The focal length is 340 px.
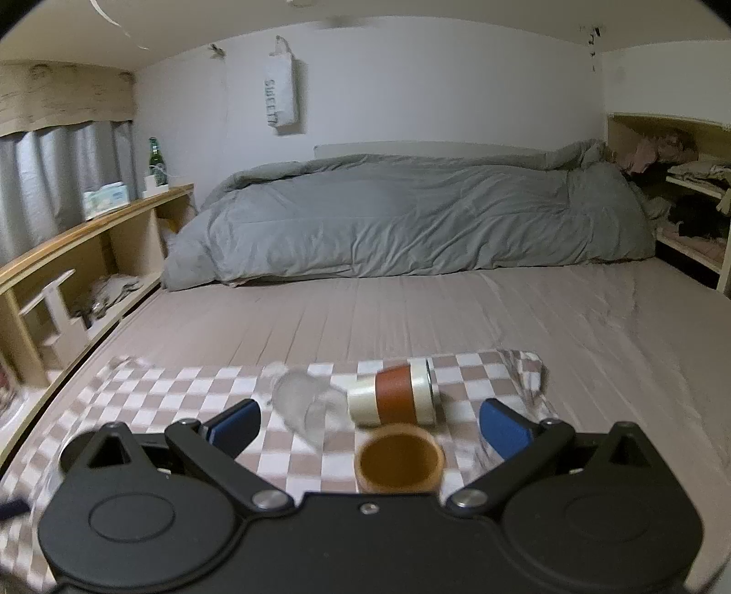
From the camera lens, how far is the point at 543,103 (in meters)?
1.137

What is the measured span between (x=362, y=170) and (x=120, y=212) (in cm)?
86.3

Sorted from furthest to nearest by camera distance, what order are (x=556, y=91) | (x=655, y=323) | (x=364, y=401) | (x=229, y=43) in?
(x=556, y=91)
(x=229, y=43)
(x=655, y=323)
(x=364, y=401)

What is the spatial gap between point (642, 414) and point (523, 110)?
50.95 inches

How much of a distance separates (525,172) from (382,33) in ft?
2.679

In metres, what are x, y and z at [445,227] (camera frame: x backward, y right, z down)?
(-1.055, 0.233, -0.287)

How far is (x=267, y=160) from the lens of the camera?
124.4 cm

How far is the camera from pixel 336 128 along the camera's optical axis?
1.203 meters

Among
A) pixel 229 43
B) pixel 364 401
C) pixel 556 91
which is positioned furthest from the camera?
pixel 556 91

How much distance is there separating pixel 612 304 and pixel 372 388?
2.572 ft

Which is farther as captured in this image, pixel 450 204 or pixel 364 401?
pixel 450 204

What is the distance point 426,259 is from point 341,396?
0.673m

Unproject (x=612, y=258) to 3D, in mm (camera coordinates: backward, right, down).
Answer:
(-1004, 875, -211)

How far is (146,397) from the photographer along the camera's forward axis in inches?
18.31

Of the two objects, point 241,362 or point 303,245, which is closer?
point 241,362

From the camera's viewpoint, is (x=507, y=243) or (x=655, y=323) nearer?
(x=655, y=323)

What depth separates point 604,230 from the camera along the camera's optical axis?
100.6cm

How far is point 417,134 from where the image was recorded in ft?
4.016

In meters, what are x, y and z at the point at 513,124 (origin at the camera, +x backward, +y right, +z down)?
(-1.194, 0.599, -0.819)

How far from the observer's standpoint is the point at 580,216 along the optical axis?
1.045 metres

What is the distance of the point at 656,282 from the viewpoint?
0.864 metres

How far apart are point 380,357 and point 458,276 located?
45.6 centimetres

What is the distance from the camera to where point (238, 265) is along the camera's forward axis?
99.8 cm
